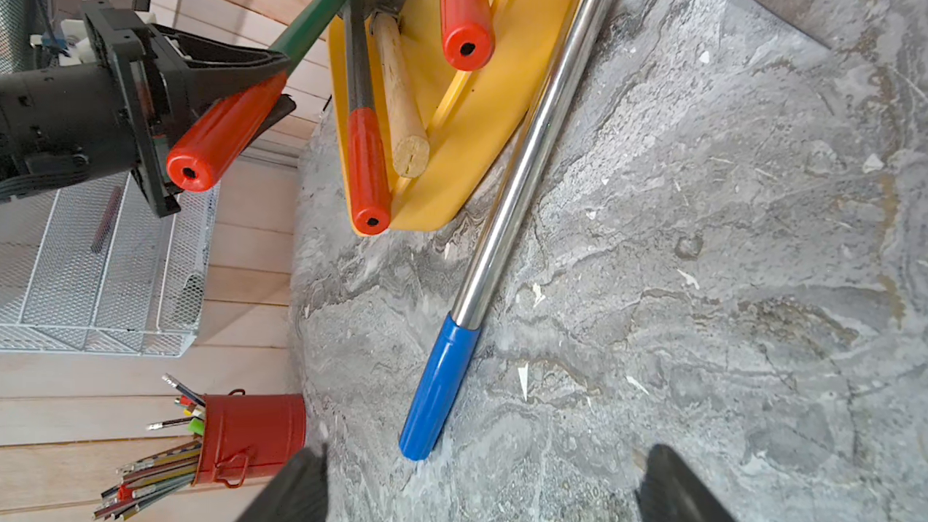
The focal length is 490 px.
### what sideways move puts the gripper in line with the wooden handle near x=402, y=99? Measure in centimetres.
It comes to 6.0 cm to the left.

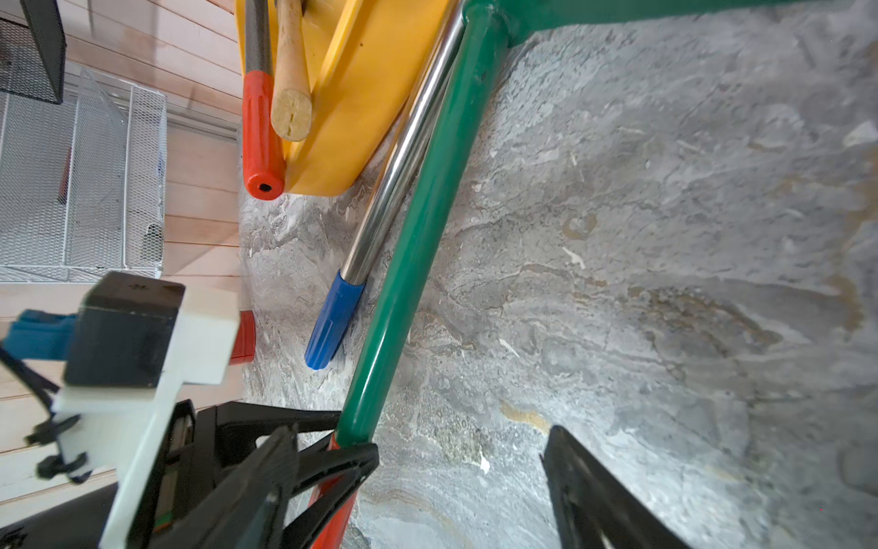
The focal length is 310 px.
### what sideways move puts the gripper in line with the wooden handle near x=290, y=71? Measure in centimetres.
It comes to 8.0 cm to the left.

